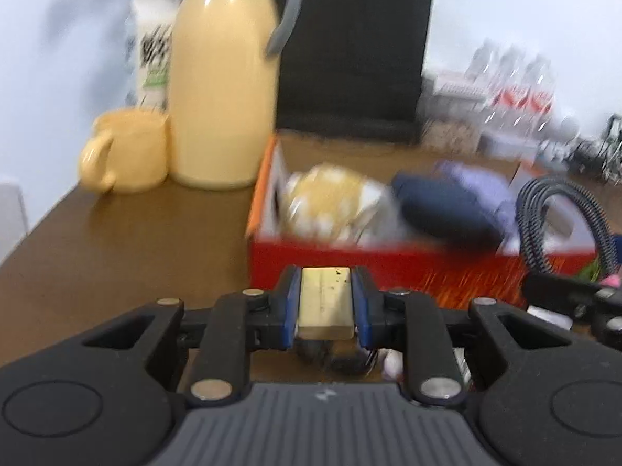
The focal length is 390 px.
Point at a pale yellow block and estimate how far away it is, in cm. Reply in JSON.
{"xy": [325, 312], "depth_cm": 12.2}
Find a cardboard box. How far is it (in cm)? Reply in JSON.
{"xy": [456, 277], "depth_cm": 25.9}
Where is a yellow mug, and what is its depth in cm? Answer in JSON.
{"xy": [124, 156], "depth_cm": 40.7}
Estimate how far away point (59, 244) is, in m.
0.306
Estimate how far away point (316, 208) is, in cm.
31.6
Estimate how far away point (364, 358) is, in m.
0.225
